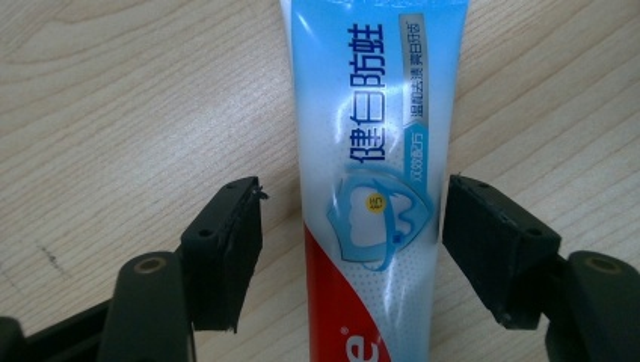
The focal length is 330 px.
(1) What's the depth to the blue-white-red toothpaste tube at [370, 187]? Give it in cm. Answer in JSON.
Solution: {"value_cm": 9}
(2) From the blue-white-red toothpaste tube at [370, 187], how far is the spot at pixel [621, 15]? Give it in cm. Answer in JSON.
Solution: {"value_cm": 10}
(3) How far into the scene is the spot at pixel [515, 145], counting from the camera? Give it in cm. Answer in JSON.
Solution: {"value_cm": 11}
